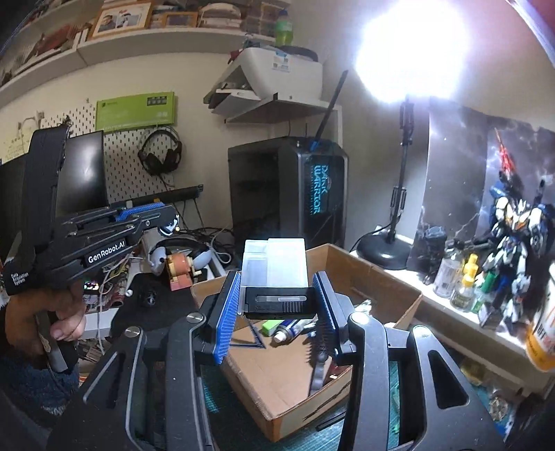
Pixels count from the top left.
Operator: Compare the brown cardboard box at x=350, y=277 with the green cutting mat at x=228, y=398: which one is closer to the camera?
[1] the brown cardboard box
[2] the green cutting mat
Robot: 2
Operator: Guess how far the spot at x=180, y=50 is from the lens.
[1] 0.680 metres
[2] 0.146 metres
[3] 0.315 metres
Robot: 1
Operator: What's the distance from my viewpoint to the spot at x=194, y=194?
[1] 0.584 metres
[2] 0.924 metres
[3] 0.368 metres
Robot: 2
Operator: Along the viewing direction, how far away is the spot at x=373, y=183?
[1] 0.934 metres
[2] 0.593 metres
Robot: 2
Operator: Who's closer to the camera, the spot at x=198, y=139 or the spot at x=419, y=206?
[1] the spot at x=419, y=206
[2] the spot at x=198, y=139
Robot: 1
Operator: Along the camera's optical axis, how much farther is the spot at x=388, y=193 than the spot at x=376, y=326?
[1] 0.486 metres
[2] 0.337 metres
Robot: 1
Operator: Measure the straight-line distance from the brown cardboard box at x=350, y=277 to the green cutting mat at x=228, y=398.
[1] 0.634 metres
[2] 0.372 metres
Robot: 2
